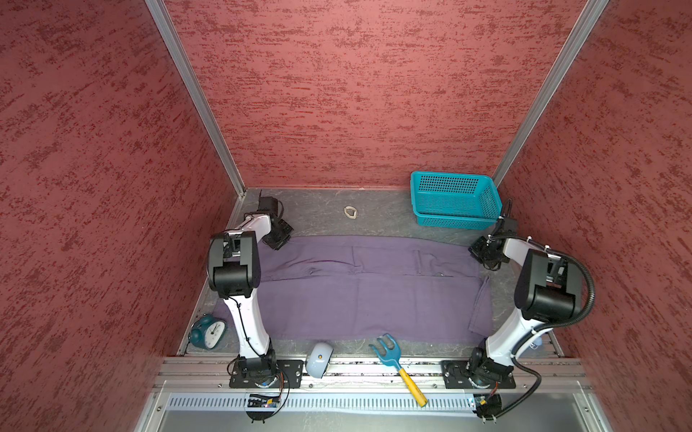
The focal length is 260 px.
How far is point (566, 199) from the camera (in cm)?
83.8
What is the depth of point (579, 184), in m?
0.789
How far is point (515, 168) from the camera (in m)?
1.104
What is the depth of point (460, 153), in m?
1.114
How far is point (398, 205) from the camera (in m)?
1.189
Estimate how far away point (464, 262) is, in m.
0.990
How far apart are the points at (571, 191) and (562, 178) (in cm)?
5.6
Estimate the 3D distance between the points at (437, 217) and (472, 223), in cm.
21.2
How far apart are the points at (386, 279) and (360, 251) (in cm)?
14.9
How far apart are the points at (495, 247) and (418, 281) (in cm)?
29.4
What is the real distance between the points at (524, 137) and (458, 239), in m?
0.477
